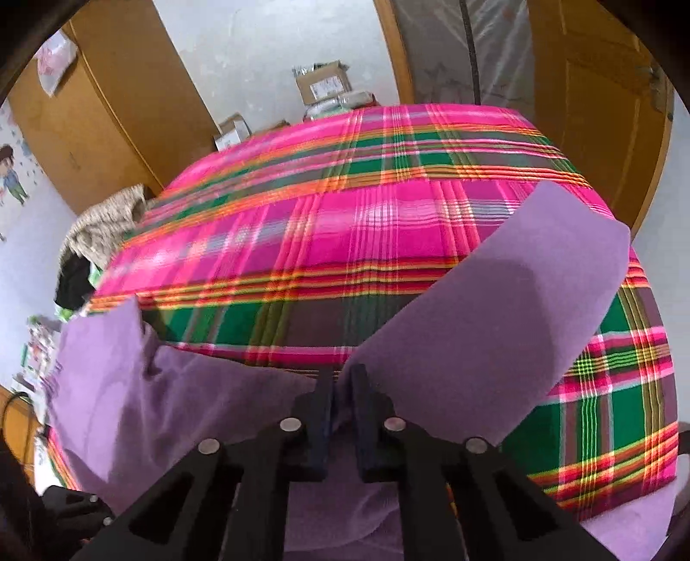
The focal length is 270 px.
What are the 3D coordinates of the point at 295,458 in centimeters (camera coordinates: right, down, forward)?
(-1.4, 4.5, 6.6)

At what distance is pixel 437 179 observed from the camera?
0.738 feet

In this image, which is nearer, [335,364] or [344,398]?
[344,398]

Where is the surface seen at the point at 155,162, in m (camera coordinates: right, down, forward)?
(-0.759, -0.570, 0.758)

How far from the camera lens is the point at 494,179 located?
207 mm

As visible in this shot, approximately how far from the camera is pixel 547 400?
0.105 meters

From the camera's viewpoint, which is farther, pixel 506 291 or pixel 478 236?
pixel 478 236

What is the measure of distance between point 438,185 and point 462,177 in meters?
0.031

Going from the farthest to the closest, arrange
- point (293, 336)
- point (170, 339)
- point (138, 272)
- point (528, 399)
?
point (138, 272) → point (170, 339) → point (293, 336) → point (528, 399)

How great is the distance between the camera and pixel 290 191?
27.9 cm

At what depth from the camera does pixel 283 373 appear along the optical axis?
0.142 meters

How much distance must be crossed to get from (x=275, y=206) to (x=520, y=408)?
0.915 feet

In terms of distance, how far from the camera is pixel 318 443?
2.86 inches

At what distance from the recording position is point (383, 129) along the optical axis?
0.328m

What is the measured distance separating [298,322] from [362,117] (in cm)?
39.6

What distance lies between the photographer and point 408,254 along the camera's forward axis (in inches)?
7.21

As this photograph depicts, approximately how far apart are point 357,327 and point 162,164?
3.788 feet
